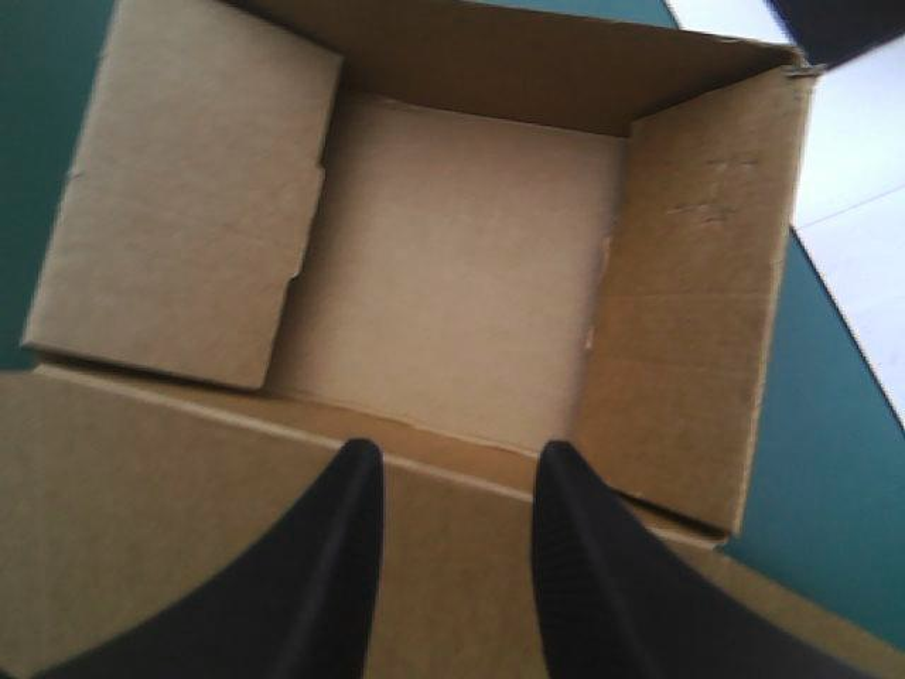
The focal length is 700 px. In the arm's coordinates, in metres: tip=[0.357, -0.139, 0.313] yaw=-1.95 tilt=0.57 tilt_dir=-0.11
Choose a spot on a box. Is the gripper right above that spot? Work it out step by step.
Box: pixel (463, 234)
Going straight down, the gripper lands at: (528, 458)
Error right in the picture ≈ -0.035 m
Error up in the picture ≈ 0.115 m
Picture right, in the arm's axes = (cos(yaw), sin(yaw)) = (cos(-1.95), sin(-1.95)) = (-0.370, -0.929)
Picture up, in the arm's axes = (-sin(yaw), cos(yaw)) = (0.929, -0.370)
Move = error right · picture right + error up · picture up = -0.035 · (-0.370, -0.929) + 0.115 · (0.929, -0.370) = (0.120, -0.010) m
Goal = tip + move = (0.357, -0.139) + (0.120, -0.010) = (0.477, -0.149) m
Distance to move = √(0.120² + (-0.010)²) = 0.120 m
Lined up (within 0.02 m)? 0.120 ≥ 0.02, so no
